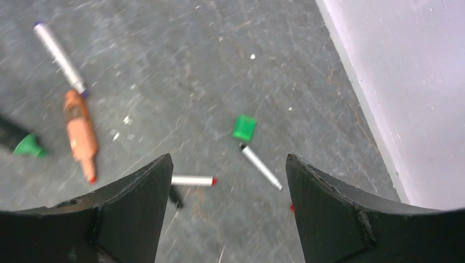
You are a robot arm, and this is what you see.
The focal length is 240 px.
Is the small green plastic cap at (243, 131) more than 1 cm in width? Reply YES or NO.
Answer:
YES
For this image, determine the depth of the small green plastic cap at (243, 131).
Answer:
32.8 cm
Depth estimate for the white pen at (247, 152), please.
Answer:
32.9 cm
